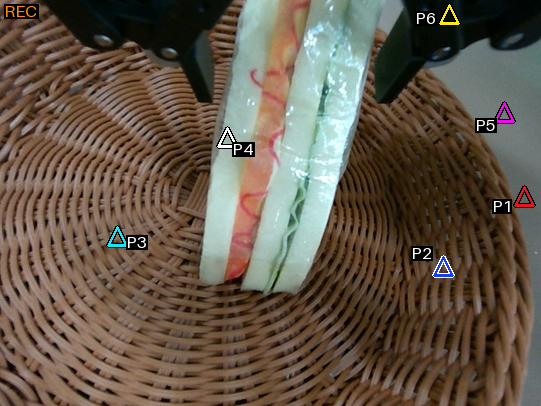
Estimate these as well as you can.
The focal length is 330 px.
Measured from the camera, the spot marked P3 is 16 centimetres away.
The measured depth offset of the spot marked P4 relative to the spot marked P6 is 4 centimetres.
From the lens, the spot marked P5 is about 27 centimetres away.
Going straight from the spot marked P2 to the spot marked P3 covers 16 centimetres.
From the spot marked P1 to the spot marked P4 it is 23 centimetres.
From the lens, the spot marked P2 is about 16 centimetres away.
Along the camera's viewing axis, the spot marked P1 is 23 centimetres out.
